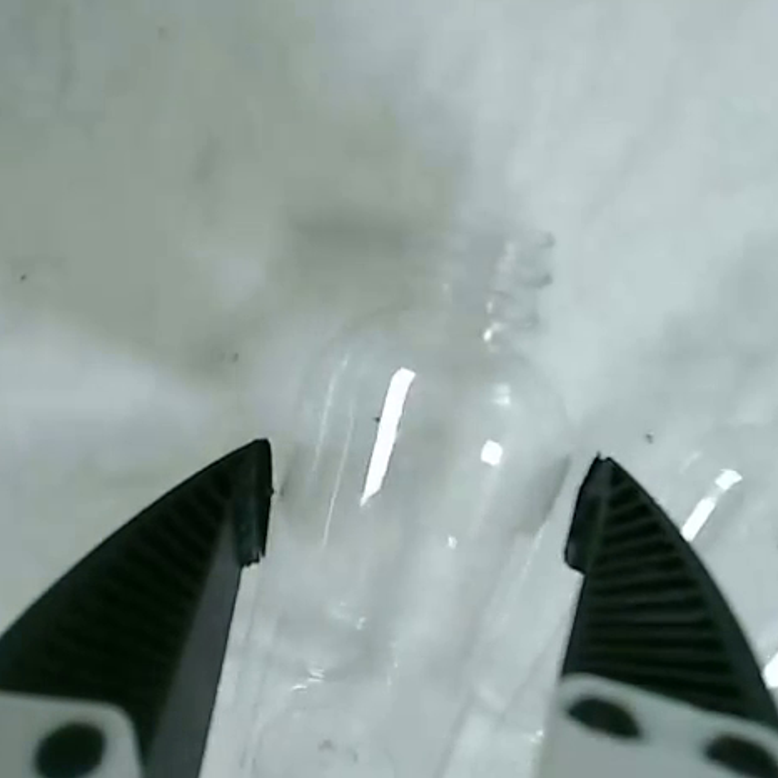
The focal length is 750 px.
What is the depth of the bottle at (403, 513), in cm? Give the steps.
Physical size ≈ 5.3 cm
Edges: (282, 486), (531, 542)
Size in the image = √((531 - 282)² + (542 - 486)²) = 255 px
Depth = focal length · physical size / size in the image = 750 · 5.3 / 255 = 15.6 cm
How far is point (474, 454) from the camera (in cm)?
14.6
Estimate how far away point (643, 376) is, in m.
0.143
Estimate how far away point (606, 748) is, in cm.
7.3
